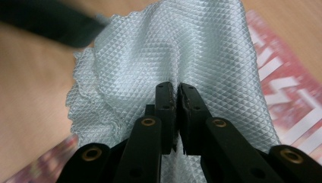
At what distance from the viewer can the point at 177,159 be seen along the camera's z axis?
0.287 ft

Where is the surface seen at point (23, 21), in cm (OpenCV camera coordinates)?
(-5.5, -2.8, 6.6)

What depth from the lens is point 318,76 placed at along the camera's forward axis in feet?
0.419

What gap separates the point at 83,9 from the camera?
0.130m

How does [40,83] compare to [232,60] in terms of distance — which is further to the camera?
[40,83]

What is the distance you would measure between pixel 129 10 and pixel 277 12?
0.123 metres

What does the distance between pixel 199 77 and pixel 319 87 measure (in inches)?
3.79

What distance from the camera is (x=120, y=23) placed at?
0.360ft

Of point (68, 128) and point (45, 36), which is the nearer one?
point (45, 36)

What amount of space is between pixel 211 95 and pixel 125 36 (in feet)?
0.217

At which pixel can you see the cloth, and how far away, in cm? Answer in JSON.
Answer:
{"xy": [167, 49], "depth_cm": 10.1}

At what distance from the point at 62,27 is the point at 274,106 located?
0.137 m

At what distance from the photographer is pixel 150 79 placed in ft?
0.334

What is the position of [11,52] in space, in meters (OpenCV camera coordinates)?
(-0.109, -0.029, 0.120)

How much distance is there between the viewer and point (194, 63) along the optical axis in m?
0.103

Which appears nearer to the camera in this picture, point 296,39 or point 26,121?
point 26,121

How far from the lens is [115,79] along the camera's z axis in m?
0.103

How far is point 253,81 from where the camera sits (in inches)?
3.57
